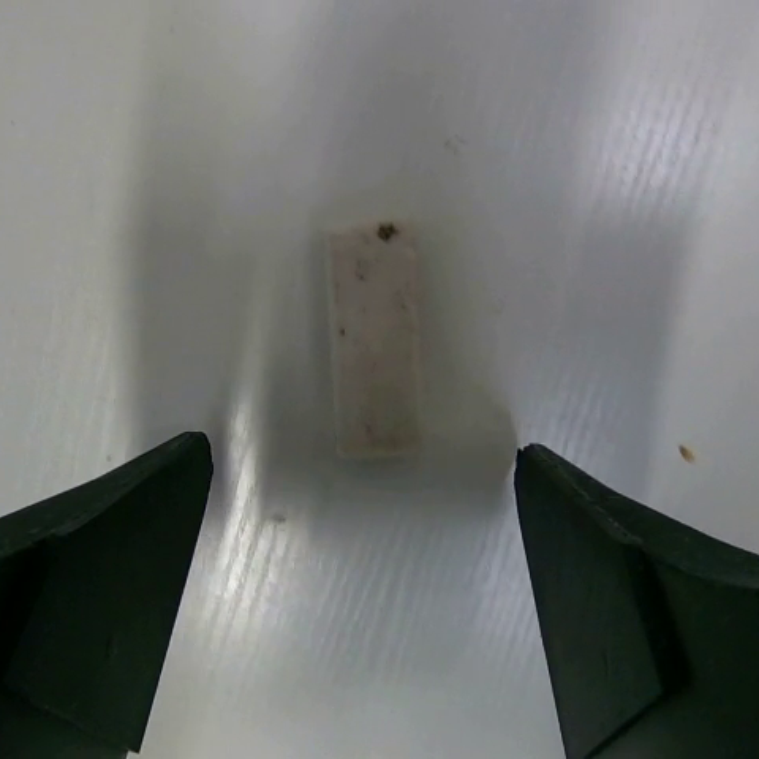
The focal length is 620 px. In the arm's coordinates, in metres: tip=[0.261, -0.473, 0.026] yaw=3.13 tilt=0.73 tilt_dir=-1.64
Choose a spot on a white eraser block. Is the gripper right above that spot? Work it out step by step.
White eraser block: pixel (372, 260)
Spot straight below the gripper: (358, 450)
Gap right in the picture ≈ 0.002 m
Gap up in the picture ≈ 0.045 m
Picture right, in the arm's axes = (cos(yaw), sin(yaw)) = (cos(3.13), sin(3.13)) = (-1.000, 0.012)
Picture up, in the arm's axes = (-sin(yaw), cos(yaw)) = (-0.012, -1.000)
Move = gap right × picture right + gap up × picture up = 0.002 × (-1.000, 0.012) + 0.045 × (-0.012, -1.000) = (-0.003, -0.045) m
Target = tip + move = (0.261, -0.473) + (-0.003, -0.045) = (0.258, -0.518) m
Length of the move = √((-0.003)² + (-0.045)²) = 0.045 m
Lined up (within 0.02 m)? 0.045 ≥ 0.02, so no
